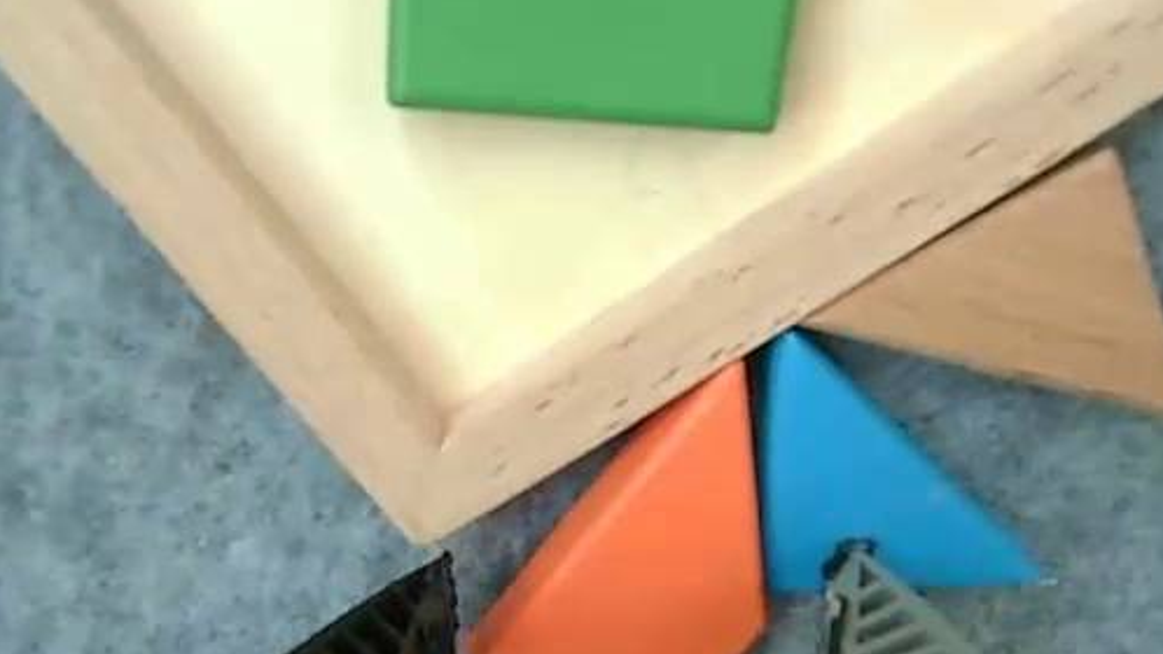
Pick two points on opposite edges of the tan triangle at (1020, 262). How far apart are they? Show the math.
Real span: about 2.0 cm
Edges: (996, 374), (1040, 178)
Span in the image = sqrt((1040 - 996)^2 + (374 - 178)^2) = 201 px
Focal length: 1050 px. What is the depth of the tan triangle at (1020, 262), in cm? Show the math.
Distance = focal length * real span / span in the image = 1050 * 2.0 / 201 = 10.4 cm
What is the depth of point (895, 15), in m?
0.097
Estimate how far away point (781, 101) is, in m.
0.095
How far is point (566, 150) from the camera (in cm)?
10.3
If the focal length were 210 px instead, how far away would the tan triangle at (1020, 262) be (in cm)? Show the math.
Distance = focal length * real span / span in the image = 210 * 2.0 / 201 = 2.1 cm
